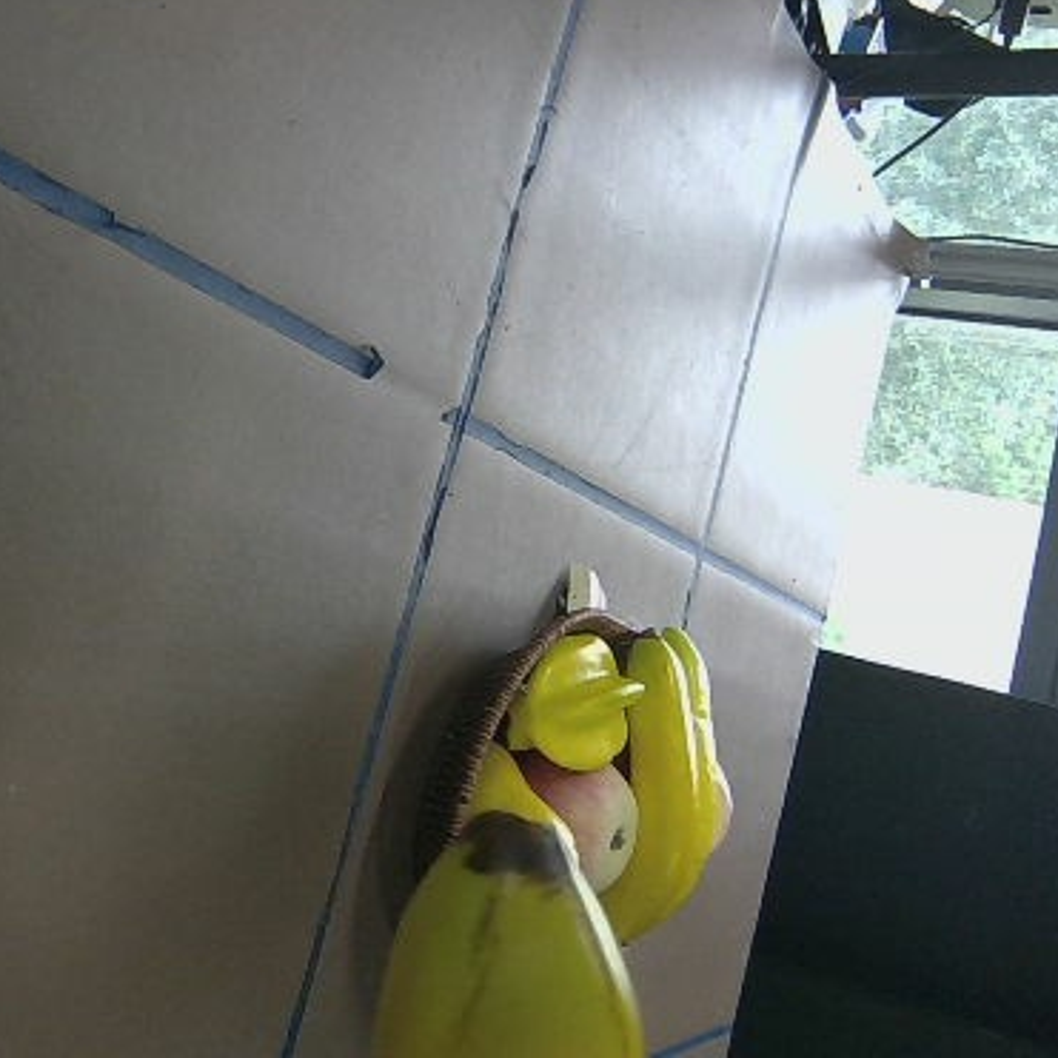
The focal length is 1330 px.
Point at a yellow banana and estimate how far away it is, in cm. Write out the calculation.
Location: (668, 765)
Endpoints: (655, 925), (684, 665)
Apparent span = sqrt((684 - 655)**2 + (925 - 665)**2) = 262 px
Physical span ~ 14.6 cm
Distance = focal length * physical span / apparent span = 1330 * 14.6 / 262 = 74.1 cm
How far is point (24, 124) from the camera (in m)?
0.425
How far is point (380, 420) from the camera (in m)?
0.618
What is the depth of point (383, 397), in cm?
61.8
